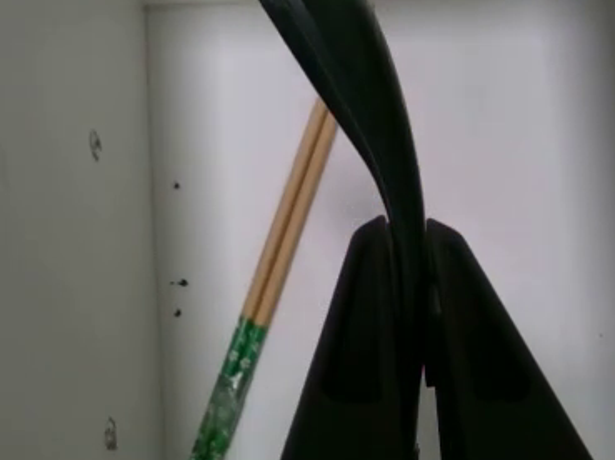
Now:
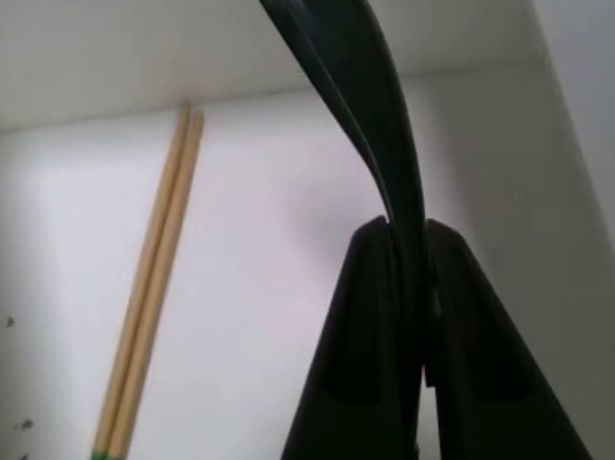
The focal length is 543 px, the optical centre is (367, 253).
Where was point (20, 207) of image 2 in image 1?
[196, 80]
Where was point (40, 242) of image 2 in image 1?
[211, 115]
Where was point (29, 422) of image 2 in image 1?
[184, 281]
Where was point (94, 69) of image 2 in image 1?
out of view
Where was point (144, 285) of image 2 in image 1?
[301, 169]
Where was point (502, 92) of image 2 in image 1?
out of view
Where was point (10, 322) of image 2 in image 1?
[176, 186]
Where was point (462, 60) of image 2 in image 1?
out of view
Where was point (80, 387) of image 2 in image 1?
[234, 256]
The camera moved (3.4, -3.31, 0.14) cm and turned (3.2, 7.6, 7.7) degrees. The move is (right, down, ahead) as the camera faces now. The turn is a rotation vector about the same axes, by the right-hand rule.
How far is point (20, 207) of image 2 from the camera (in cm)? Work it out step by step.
Same point in image 1: (196, 80)
Lens distortion: small
Without the rotation = (196, 80) rotated by (-3.2, -7.6, -7.7) degrees = (95, 134)
Disparity in x = 95 − 20 = 75 px
Pixels from centre = 95 − 367 = -272 px
Depth = (focal length × move right − pixels from centre × move ahead) / disparity = (543 × 3.4 − (-272) × 0.14) / 75 = (1846.2 − (-38.08)) / 75 = 1884.28 / 75 = 25.1 cm
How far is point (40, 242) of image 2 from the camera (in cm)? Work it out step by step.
Same point in image 1: (211, 115)
Lens distortion: small
Without the rotation = (211, 115) rotated by (-3.2, -7.6, -7.7) degrees = (116, 169)
Disparity in x = 116 − 40 = 76 px
Pixels from centre = 116 − 367 = -251 px
Depth = (focal length × move right − pixels from centre × move ahead) / disparity = (543 × 3.4 − (-251) × 0.14) / 76 = (1846.2 − (-35.14)) / 76 = 1881.34 / 76 = 24.8 cm
